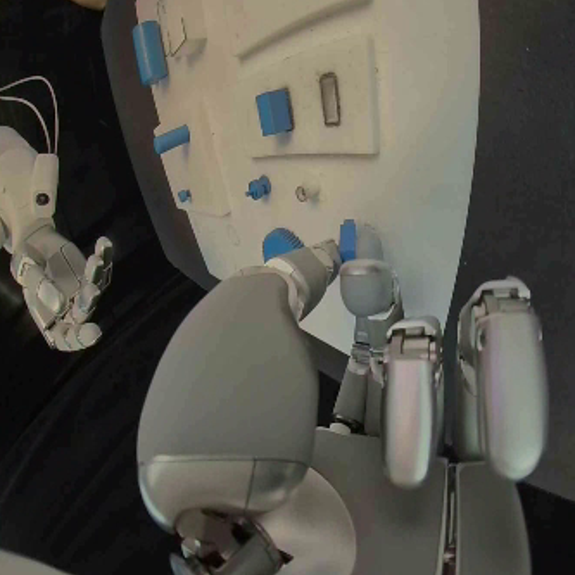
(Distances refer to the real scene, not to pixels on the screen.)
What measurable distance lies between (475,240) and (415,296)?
53 millimetres

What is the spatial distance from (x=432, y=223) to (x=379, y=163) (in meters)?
0.042

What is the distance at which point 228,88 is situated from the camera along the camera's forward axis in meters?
0.173

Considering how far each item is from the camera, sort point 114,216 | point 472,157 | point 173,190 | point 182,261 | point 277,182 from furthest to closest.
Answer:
1. point 114,216
2. point 182,261
3. point 173,190
4. point 277,182
5. point 472,157

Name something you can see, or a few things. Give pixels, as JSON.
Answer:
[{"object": "small blue peg", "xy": [347, 239]}]

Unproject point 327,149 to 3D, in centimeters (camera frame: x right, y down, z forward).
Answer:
(2.3, -6.8, 13.2)

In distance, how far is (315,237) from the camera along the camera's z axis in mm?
186

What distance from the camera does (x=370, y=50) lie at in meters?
0.089

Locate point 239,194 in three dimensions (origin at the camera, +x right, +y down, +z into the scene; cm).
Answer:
(-5.1, -7.7, 23.3)

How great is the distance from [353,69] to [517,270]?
4.83 inches

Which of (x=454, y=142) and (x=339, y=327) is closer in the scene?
(x=454, y=142)

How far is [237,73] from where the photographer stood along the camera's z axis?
6.23 inches

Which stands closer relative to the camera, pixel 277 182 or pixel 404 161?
pixel 404 161

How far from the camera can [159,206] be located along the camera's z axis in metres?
0.495

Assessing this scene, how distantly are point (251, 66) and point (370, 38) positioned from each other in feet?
0.313

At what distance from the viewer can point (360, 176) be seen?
13.3 centimetres

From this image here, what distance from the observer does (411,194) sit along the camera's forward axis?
0.375 feet

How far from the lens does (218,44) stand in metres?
0.155
